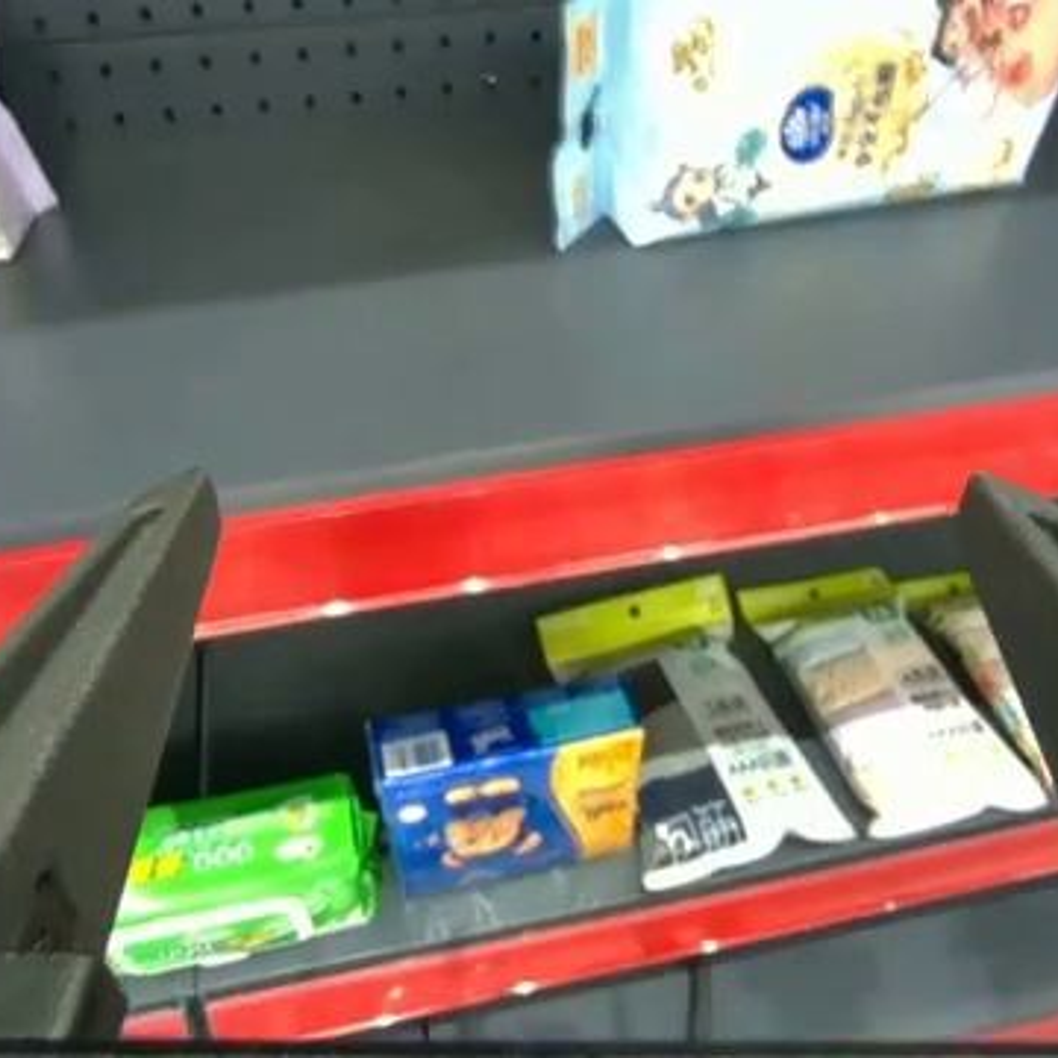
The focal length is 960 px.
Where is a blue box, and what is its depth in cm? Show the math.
Pixel: (506, 774)
Endpoints: (383, 811), (639, 761)
Span in the image = sqrt((639 - 383)**2 + (811 - 761)**2) = 261 px
Physical span ~ 15.8 cm
Distance = focal length * physical span / span in the image = 960 * 15.8 / 261 = 58.1 cm
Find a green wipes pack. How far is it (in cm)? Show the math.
Pixel: (251, 880)
Endpoints: (225, 797), (253, 951)
Span in the image = sqrt((253 - 225)**2 + (951 - 797)**2) = 157 px
Physical span ~ 9.6 cm
Distance = focal length * physical span / span in the image = 960 * 9.6 / 157 = 58.7 cm
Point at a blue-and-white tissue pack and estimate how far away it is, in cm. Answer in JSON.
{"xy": [780, 107], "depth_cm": 39.7}
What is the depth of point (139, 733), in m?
0.103
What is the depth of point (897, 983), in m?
0.964
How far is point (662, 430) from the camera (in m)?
0.338
